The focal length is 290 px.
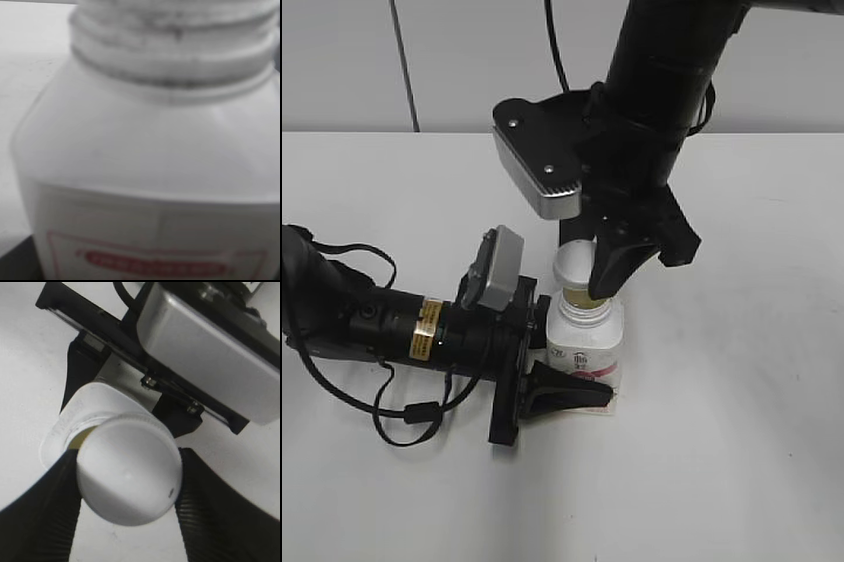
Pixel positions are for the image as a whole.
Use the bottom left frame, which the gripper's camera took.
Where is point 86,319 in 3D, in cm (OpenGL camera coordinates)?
(-3.5, 6.7, -18.6)

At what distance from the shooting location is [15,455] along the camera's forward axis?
24.4 cm

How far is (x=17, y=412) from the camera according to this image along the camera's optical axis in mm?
240

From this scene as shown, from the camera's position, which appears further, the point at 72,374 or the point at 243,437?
the point at 243,437

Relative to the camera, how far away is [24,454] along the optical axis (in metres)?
0.24

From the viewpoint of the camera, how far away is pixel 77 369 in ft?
0.61

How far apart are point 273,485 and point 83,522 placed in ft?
0.57

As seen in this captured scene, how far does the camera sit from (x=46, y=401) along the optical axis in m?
0.24

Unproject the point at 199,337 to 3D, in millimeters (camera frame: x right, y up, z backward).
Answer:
(22, 31, -104)

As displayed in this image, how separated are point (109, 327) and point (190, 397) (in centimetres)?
7.2

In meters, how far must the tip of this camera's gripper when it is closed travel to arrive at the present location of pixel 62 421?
0.05

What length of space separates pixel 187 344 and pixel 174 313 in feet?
0.04

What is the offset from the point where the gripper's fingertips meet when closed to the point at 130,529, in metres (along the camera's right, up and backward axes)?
(-0.004, -0.076, -0.141)

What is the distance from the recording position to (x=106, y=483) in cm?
10.6

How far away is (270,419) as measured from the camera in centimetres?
12.2

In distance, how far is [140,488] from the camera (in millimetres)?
105

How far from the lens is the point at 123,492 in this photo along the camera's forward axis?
0.345ft

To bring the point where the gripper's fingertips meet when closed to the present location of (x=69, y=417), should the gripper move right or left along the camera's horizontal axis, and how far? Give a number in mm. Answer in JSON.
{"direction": "left", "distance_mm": 32}

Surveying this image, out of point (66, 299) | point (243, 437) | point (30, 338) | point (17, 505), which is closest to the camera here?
point (17, 505)

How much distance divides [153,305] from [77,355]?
86 millimetres

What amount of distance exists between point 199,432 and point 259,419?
0.436ft

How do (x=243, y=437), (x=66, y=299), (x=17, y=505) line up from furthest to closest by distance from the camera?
1. (x=243, y=437)
2. (x=66, y=299)
3. (x=17, y=505)

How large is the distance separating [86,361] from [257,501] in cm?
20.0

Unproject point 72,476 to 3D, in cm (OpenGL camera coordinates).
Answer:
(-2.4, -1.9, -10.1)

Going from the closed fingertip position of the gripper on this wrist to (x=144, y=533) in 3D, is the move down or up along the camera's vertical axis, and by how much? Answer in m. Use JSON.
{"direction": "down", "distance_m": 0.080}

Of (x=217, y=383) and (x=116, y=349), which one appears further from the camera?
(x=116, y=349)

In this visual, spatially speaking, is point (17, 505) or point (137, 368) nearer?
point (17, 505)
